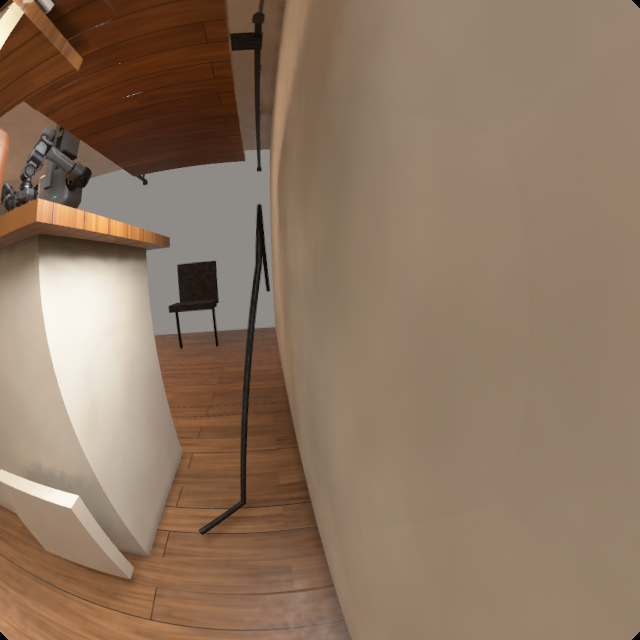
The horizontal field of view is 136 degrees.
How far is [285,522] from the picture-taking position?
2.592 ft

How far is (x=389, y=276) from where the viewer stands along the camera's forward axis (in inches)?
7.24

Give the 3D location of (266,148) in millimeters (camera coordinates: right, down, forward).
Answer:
(-835, -2677, 3561)

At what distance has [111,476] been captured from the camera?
0.524 meters

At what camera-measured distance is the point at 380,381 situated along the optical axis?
0.696ft

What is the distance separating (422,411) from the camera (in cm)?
14.8

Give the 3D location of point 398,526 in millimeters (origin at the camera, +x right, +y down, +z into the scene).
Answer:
(66, 173, 172)

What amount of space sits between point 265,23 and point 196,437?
289.5 cm

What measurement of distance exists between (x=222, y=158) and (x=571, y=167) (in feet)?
5.894

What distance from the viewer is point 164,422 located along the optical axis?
39.95 inches

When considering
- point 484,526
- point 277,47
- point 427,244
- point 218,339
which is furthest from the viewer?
point 218,339

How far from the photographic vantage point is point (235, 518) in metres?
0.791

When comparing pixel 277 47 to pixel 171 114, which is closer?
pixel 171 114

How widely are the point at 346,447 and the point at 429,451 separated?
215mm

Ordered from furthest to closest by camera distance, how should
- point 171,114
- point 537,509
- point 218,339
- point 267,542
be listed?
point 218,339 > point 171,114 > point 267,542 > point 537,509

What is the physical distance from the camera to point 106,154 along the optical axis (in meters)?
0.938

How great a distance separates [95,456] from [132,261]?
0.702m

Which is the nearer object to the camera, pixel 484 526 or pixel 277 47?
pixel 484 526

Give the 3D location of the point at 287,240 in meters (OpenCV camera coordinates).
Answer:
(-0.124, -0.304, 0.994)

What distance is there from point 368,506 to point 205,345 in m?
3.299

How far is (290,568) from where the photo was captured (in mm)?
589

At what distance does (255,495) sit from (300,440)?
31.7cm

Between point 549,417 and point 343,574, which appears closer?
point 549,417
